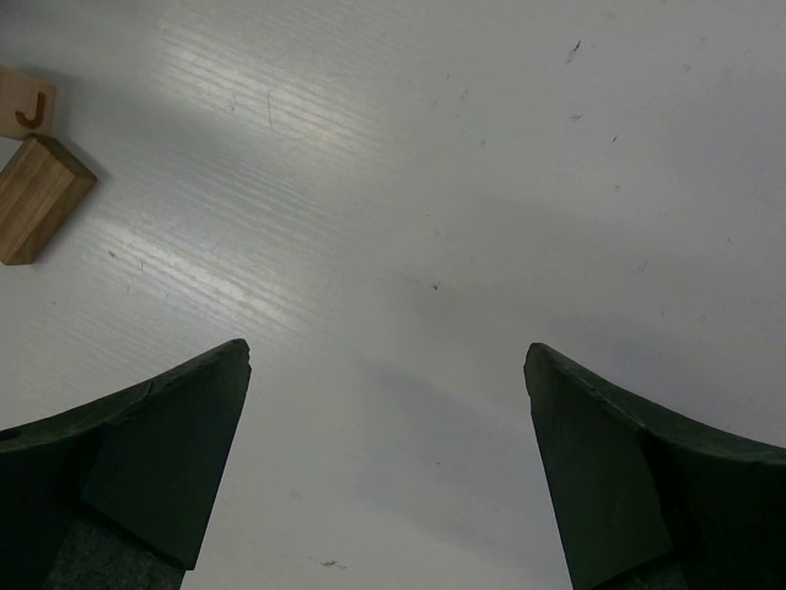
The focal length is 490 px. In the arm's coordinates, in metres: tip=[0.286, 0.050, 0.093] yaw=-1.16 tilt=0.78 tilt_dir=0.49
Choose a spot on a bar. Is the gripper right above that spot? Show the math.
Bar: pixel (39, 197)
Where the gripper would land: (408, 313)
Error right in the image ≈ -0.174 m
Error up in the image ≈ 0.056 m
Image right, in the arm's axes = (cos(yaw), sin(yaw)) = (cos(-1.16), sin(-1.16)) = (0.399, -0.917)
Image up, in the arm's axes = (-sin(yaw), cos(yaw)) = (0.917, 0.399)
Move = error right × image right + error up × image up = -0.174 × (0.399, -0.917) + 0.056 × (0.917, 0.399) = (-0.018, 0.182) m
Target = tip + move = (0.286, 0.050) + (-0.018, 0.182) = (0.268, 0.232) m
Distance to move = √((-0.018)² + 0.182²) = 0.183 m
Lined up (within 0.02 m)? 0.183 ≥ 0.02, so no
